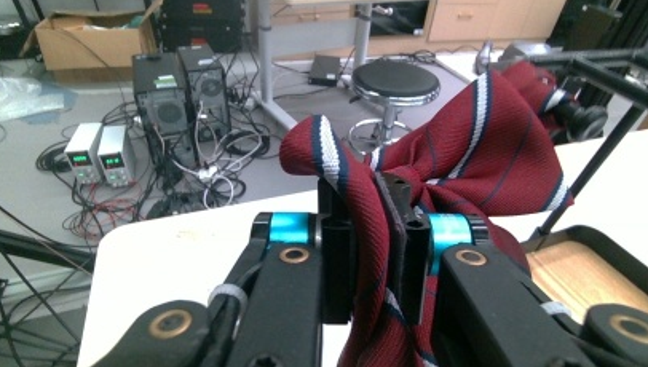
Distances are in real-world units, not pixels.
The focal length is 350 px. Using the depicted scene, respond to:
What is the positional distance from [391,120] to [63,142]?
4.744 feet

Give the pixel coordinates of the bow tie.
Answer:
[474, 161]

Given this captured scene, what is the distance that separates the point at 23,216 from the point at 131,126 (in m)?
0.574

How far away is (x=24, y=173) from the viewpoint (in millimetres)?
1372

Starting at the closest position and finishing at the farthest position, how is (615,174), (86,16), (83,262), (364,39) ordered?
(615,174), (83,262), (364,39), (86,16)

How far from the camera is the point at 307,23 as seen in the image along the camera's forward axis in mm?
1676

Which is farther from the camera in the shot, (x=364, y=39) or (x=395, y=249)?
(x=364, y=39)

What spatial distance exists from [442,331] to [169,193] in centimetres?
135.1

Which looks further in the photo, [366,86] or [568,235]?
[366,86]

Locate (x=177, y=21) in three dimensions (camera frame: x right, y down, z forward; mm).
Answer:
(-946, -1051, 2246)

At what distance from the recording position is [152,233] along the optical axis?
1.106ft

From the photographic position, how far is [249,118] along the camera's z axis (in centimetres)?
173.0

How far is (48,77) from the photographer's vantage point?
6.654 ft

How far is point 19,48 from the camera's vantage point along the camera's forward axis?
2114 millimetres

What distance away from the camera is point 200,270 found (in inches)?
11.89

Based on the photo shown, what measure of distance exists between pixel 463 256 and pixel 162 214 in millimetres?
1276

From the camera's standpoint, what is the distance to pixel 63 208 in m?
1.235

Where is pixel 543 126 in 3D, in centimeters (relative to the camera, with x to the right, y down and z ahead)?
(8.2, -2.1, 12.9)
